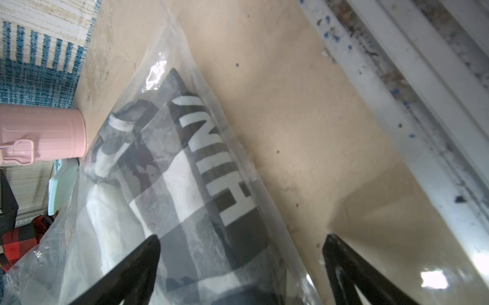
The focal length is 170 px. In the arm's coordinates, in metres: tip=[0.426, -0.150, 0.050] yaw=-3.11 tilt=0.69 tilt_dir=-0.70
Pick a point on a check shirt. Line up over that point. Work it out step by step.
Check shirt: pixel (185, 185)
Where the gripper would land: (242, 248)
Error right in the image ≈ -0.041 m
Error up in the image ≈ 0.029 m
Image right, in the arm's axes = (cos(yaw), sin(yaw)) = (cos(-3.11), sin(-3.11)) = (-1.000, -0.032)
Image up, in the arm's axes = (-sin(yaw), cos(yaw)) = (0.032, -1.000)
Move = error right * image right + error up * image up = -0.041 * (-1.000, -0.032) + 0.029 * (0.032, -1.000) = (0.042, -0.028) m
Goal = tip + move = (0.426, -0.150) + (0.042, -0.028) = (0.468, -0.178) m
Distance to move = sqrt(0.042^2 + (-0.028)^2) = 0.050 m
Lined up before the move (within 0.02 m)? 0.050 >= 0.02, so no
